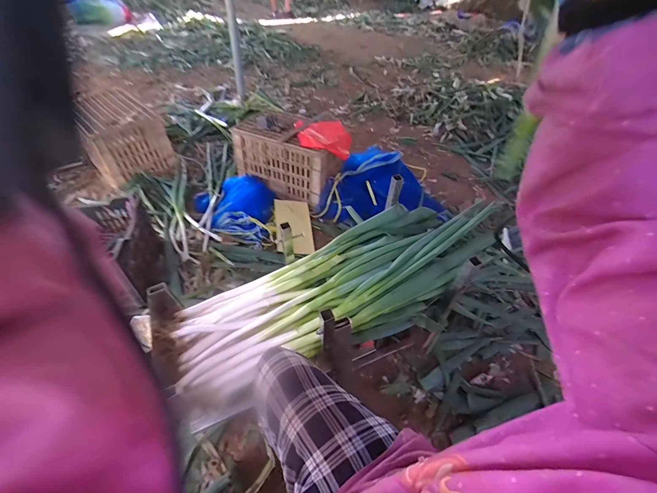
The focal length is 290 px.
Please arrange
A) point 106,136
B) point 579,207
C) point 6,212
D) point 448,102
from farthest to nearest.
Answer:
point 448,102 → point 106,136 → point 579,207 → point 6,212

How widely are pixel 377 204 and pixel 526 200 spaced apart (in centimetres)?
110.7

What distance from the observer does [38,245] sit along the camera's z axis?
7.7 centimetres

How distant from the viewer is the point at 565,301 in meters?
0.26

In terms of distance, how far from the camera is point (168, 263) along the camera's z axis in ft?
3.70

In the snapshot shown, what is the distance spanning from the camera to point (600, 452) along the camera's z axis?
181mm

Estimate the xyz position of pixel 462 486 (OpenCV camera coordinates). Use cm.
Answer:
(9.9, 17.8, 21.6)

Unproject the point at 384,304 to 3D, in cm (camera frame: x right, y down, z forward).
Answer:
(14.1, 14.6, 73.8)

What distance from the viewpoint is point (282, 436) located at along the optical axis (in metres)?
0.43

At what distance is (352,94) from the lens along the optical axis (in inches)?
102.43

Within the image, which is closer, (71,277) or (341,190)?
(71,277)

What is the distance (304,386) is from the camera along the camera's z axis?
0.45 meters

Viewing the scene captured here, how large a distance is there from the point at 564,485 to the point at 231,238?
48.11 inches

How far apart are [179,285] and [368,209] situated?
873 millimetres

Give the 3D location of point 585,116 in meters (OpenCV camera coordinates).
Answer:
(0.181, -0.091, 0.204)

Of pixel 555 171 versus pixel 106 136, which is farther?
pixel 106 136

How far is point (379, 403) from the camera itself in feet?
2.93

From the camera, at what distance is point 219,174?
155.7 centimetres

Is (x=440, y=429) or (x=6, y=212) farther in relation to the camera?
(x=440, y=429)

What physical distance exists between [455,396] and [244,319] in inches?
26.82

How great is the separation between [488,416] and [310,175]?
1098 millimetres

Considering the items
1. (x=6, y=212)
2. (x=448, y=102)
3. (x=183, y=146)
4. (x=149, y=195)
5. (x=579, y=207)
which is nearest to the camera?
(x=6, y=212)

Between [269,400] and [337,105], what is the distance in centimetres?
240.8
